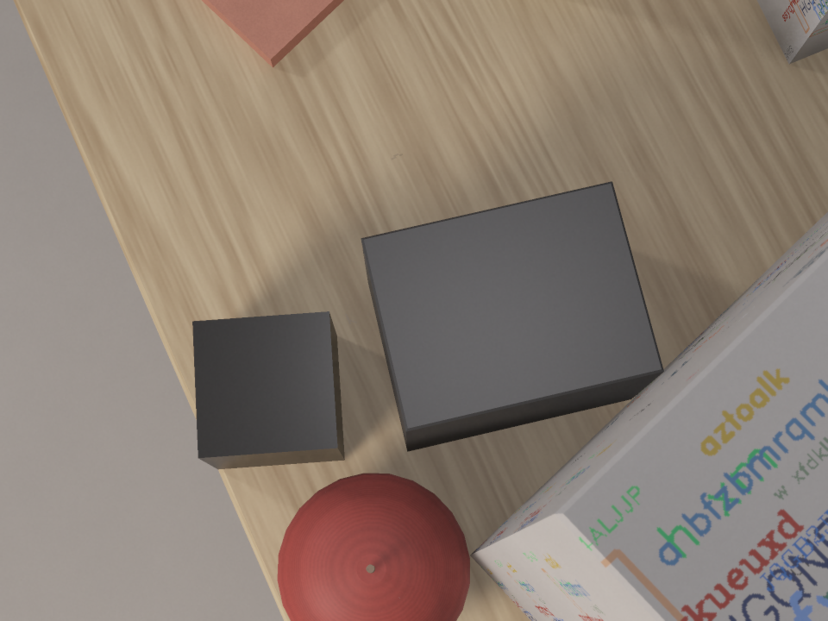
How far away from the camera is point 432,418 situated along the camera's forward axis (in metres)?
0.424

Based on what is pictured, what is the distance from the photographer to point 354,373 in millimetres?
496

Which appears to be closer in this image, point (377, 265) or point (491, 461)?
point (377, 265)

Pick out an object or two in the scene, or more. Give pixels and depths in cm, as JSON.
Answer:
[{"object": "box", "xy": [511, 316], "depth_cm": 43.0}]

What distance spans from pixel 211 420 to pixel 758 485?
28.4 cm

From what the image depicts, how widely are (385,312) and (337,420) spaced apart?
0.048 meters

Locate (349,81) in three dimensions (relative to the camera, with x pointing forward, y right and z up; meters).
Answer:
(0.517, -0.024, 0.087)

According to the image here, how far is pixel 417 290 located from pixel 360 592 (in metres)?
0.096

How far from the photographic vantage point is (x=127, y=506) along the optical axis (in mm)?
1155

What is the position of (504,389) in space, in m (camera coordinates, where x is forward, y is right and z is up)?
(0.426, 0.028, -0.025)

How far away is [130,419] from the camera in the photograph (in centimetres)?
117.0

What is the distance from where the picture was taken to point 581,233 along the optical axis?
435 mm

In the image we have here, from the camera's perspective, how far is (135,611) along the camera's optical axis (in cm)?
113.9

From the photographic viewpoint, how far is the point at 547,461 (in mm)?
489

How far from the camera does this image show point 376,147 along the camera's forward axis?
512 mm

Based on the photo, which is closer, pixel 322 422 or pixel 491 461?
pixel 322 422

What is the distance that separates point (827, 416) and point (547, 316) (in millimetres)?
242

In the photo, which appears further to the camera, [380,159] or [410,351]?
[380,159]
